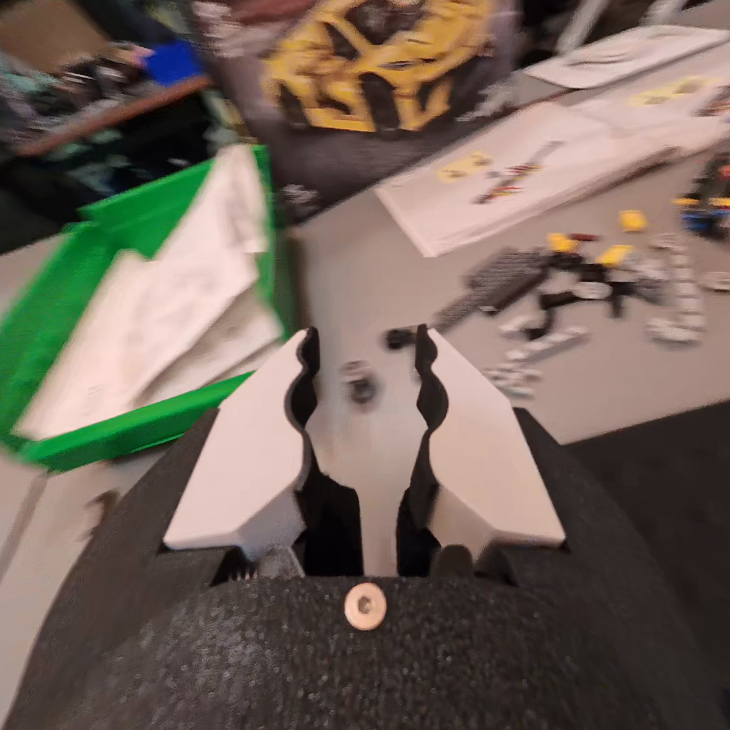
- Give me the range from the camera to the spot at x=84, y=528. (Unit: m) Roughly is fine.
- approximately 0.25m
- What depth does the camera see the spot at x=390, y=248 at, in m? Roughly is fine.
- approximately 0.37m
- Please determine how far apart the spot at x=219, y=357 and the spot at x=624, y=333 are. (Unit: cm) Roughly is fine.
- approximately 28cm
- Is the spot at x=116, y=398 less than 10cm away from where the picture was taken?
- no
